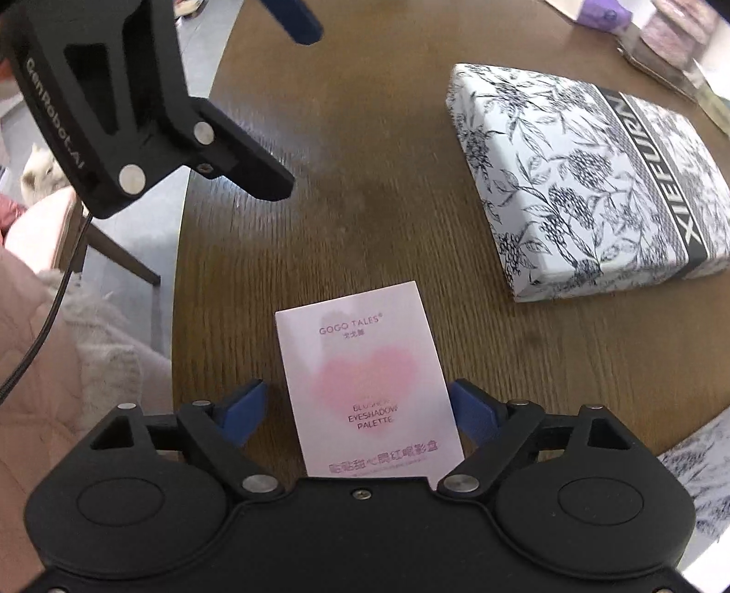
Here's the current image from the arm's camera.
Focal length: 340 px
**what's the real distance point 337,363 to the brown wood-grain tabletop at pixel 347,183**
It's about 11.2 cm.

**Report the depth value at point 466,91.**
Depth: 18.5 cm.

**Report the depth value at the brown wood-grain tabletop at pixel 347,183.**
About 19.7 cm.

